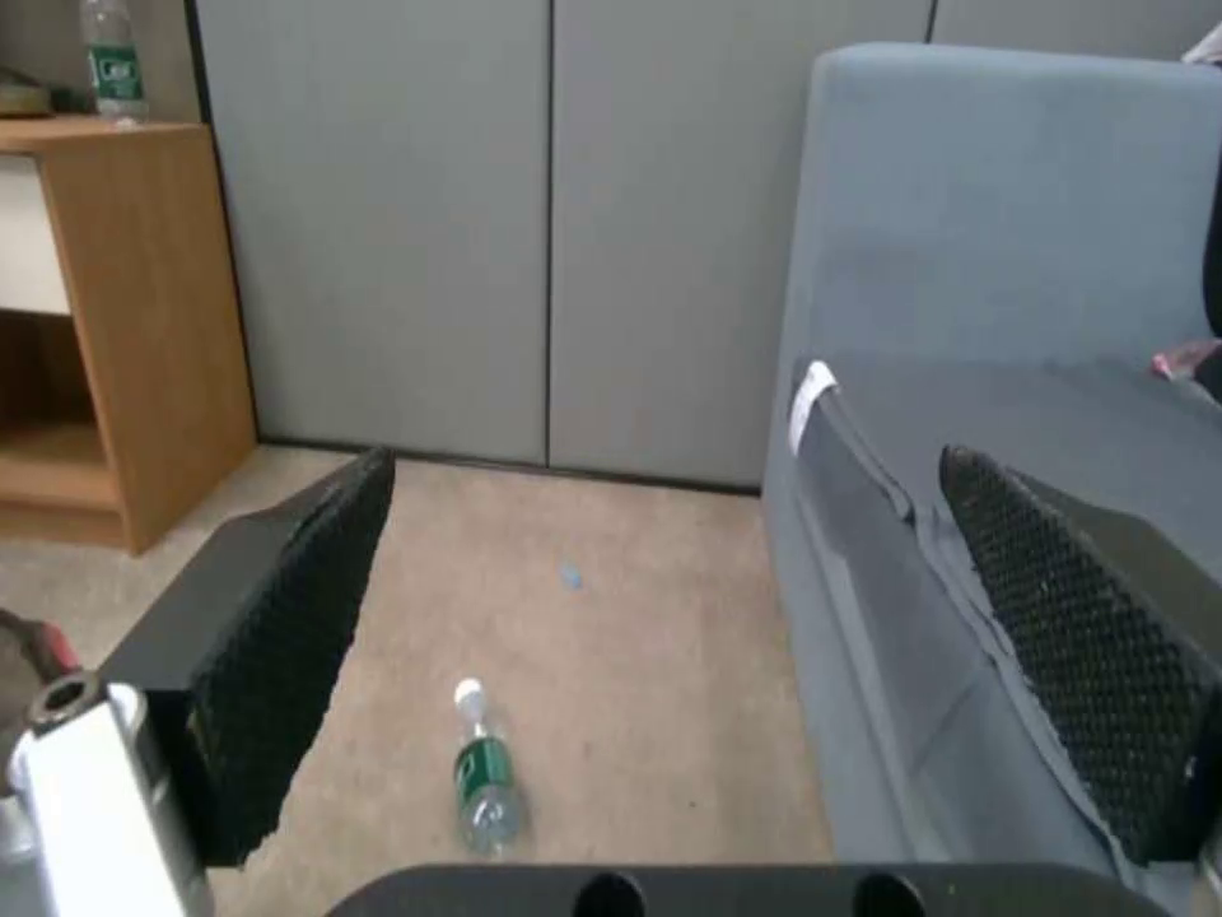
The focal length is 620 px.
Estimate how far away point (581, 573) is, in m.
0.96
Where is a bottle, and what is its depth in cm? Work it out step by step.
Location: (490, 804)
Endpoints: (454, 770), (510, 762)
Size in pixels = sqrt((510 - 454)**2 + (770 - 762)**2) = 57 px
Physical size ~ 5.4 cm
Distance = focal length * physical size / size in pixels = 620 * 5.4 / 57 = 58.7 cm
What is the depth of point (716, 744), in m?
0.73
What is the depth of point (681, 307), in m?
1.06
